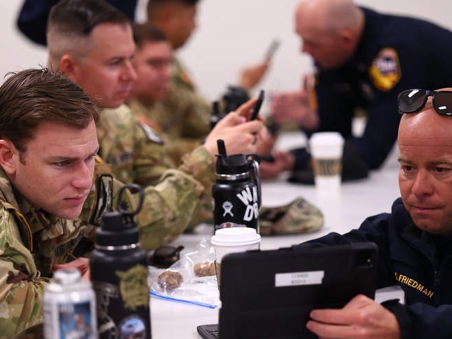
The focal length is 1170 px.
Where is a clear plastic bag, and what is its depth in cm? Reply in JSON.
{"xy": [188, 279], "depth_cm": 211.2}
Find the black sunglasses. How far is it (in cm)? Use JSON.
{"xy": [441, 105], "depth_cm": 193.6}
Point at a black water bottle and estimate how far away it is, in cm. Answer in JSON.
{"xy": [122, 299], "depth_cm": 155.4}
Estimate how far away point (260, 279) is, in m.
1.668
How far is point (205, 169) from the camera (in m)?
2.444
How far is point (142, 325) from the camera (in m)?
1.579
